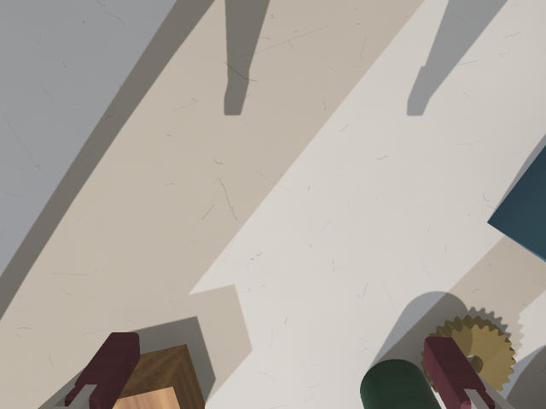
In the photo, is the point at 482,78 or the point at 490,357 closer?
the point at 482,78

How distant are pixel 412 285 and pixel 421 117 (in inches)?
3.09

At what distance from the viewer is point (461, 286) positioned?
0.748 feet

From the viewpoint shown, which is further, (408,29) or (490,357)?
(490,357)

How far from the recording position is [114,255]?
22.3 centimetres

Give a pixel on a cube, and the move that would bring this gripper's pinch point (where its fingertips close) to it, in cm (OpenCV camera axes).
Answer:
[163,383], offset (-4.8, 4.0, 9.0)

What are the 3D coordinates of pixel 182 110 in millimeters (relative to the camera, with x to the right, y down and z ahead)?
(-38, -40, 208)

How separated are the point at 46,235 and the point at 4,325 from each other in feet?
0.16

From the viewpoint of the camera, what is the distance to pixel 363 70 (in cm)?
20.5

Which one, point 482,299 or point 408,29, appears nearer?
point 408,29

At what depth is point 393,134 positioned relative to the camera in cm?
21.1

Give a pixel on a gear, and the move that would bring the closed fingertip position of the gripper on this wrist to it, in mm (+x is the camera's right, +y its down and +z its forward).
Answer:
[482, 346], offset (96, 33, 109)

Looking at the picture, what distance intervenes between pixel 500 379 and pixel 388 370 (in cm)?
5.4

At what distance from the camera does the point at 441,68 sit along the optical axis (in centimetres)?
20.4

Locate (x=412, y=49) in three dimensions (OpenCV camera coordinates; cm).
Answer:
(5.9, -6.5, 20.3)

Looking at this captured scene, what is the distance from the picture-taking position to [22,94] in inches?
8.12

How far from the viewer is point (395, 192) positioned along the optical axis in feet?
0.71

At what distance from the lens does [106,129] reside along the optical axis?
21.0 centimetres

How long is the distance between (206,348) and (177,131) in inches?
4.07
